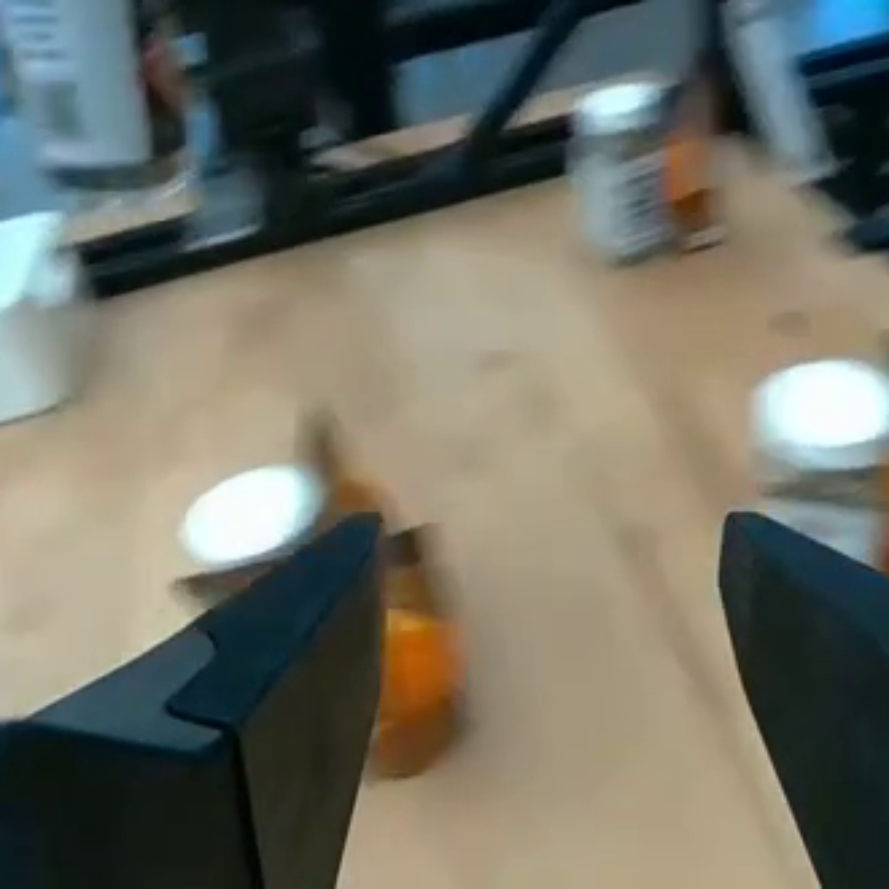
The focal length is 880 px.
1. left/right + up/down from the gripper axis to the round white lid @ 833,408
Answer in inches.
Shift 4.4 in to the right and 1.7 in down.
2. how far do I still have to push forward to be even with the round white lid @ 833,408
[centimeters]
It's 18.2 cm.
